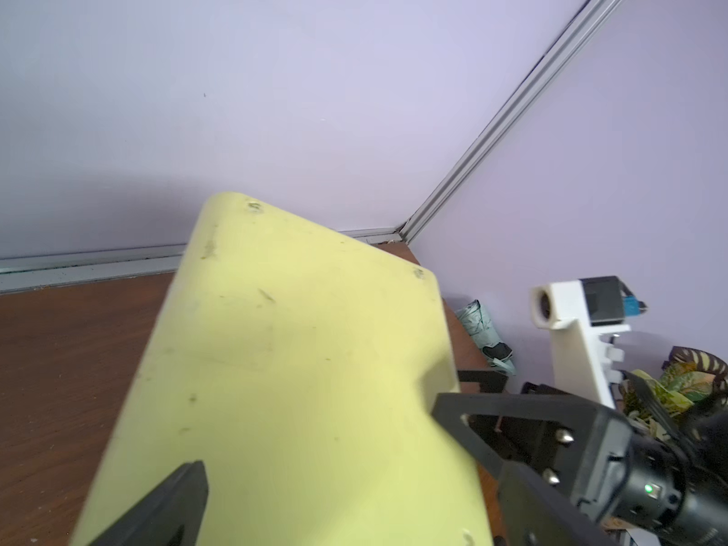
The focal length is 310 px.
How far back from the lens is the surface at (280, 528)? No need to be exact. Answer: 4 inches
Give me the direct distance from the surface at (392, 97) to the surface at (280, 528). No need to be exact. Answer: 18 inches
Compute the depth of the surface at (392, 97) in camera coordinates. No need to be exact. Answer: 17 inches
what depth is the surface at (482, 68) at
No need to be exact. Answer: 20 inches
